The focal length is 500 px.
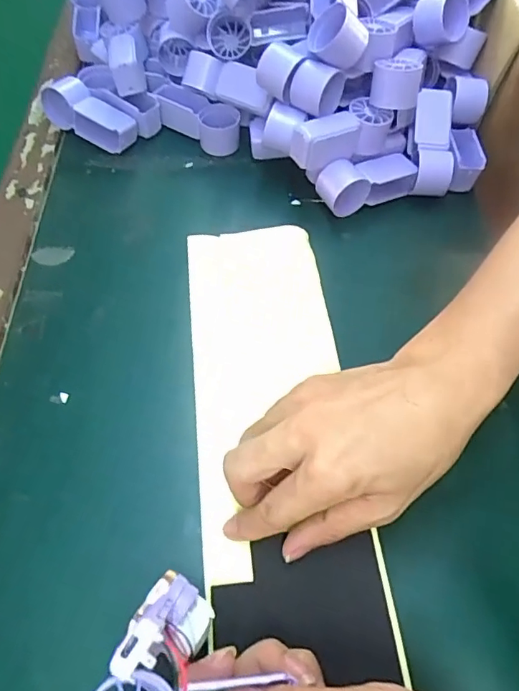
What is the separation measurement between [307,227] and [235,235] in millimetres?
63

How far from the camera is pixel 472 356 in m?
0.273

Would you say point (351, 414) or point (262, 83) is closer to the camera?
point (351, 414)

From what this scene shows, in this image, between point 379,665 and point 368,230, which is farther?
point 368,230

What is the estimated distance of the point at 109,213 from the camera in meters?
0.442

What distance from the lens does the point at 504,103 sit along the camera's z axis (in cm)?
45.1

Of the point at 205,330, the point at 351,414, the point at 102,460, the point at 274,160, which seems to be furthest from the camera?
the point at 274,160

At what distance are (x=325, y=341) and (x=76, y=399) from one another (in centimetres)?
18.4

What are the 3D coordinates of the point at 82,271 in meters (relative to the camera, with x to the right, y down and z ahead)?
(-0.144, -0.060, 0.407)

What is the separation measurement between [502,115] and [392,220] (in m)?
0.137

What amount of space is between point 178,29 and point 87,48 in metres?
0.132

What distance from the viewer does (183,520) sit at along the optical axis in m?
0.337

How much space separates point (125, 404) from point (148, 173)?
232 millimetres

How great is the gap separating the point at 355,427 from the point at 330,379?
0.043m

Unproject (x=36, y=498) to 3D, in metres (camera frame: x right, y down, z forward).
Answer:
(-0.143, 0.098, 0.321)

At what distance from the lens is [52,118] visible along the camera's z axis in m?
0.492

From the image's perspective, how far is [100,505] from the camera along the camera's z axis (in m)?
0.329

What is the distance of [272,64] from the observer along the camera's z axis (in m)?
0.409

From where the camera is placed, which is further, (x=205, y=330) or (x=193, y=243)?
(x=193, y=243)

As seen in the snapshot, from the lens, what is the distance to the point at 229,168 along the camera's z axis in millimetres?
483

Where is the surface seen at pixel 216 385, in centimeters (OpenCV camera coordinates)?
(-3.2, 2.9, 36.5)

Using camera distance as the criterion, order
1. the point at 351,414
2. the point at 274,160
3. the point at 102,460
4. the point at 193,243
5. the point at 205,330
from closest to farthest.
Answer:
the point at 351,414 → the point at 102,460 → the point at 205,330 → the point at 193,243 → the point at 274,160

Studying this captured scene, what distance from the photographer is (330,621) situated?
11.11 inches
